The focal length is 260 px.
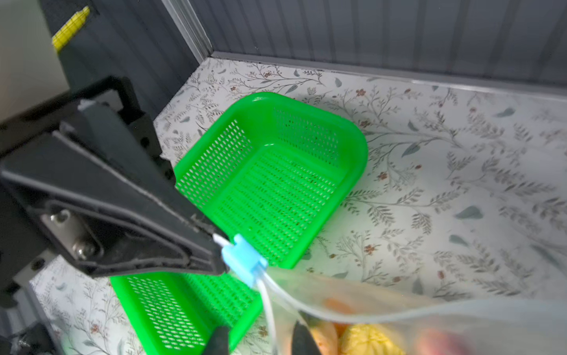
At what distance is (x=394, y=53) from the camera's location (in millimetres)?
538

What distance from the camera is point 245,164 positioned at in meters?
0.516

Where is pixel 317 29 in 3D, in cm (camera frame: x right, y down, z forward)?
(6.9, -29.3, 58.5)

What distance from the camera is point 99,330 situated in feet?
1.411

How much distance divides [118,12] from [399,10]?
24.26 inches

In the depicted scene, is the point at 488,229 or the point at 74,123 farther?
the point at 488,229

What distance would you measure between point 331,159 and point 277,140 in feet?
0.414

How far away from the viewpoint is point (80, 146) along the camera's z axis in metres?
0.098

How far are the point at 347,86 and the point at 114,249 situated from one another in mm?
517

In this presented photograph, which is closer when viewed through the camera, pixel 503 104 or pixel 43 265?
pixel 43 265

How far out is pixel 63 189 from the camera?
0.086 metres

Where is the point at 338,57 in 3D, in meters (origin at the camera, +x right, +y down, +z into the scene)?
(0.117, -0.248, 0.611)

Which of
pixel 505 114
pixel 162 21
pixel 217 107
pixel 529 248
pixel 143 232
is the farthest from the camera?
pixel 162 21

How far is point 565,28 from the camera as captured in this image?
0.389m

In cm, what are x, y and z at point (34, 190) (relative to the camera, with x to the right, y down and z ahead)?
(-9.3, 0.4, 9.1)

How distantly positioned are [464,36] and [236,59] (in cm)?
51.1

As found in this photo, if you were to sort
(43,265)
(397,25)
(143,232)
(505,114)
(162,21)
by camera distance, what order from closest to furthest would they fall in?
(143,232) < (43,265) < (505,114) < (397,25) < (162,21)

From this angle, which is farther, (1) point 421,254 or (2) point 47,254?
(1) point 421,254

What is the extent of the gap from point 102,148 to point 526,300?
40.0 cm

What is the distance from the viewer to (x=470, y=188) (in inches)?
14.99

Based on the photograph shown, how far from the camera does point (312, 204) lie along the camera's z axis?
0.434 metres

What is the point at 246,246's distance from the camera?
9.9 centimetres

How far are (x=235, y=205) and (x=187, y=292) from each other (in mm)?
157
